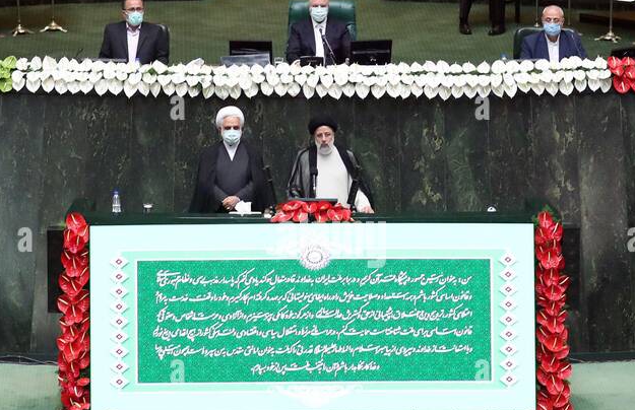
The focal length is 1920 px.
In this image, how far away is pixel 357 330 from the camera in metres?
12.6

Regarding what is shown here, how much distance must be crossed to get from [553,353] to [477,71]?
2883 mm

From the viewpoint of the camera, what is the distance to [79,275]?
41.2 ft

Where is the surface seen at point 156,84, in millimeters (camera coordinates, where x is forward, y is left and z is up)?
(14492, 1207, 904)

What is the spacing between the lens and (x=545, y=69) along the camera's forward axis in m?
14.6

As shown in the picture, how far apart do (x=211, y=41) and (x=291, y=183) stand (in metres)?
8.65

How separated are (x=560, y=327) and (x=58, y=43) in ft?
36.1

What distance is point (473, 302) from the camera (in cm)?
1260

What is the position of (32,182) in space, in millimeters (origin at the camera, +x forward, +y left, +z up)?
(14529, 2157, 172)

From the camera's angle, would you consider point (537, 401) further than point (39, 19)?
No

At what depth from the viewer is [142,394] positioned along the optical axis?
41.3ft

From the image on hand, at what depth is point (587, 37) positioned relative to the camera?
74.5 ft

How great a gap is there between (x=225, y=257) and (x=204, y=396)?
0.93 metres

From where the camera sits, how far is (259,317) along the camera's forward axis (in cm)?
1258

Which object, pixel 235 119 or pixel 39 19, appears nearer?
pixel 235 119

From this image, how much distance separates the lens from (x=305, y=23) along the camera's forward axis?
16538 mm

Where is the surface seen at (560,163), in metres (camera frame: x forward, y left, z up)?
(14.73, -1.86, 0.32)

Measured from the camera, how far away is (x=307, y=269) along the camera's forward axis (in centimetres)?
1262

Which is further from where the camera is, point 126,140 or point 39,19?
point 39,19

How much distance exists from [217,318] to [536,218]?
2.20m

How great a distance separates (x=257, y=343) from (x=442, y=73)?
312 centimetres
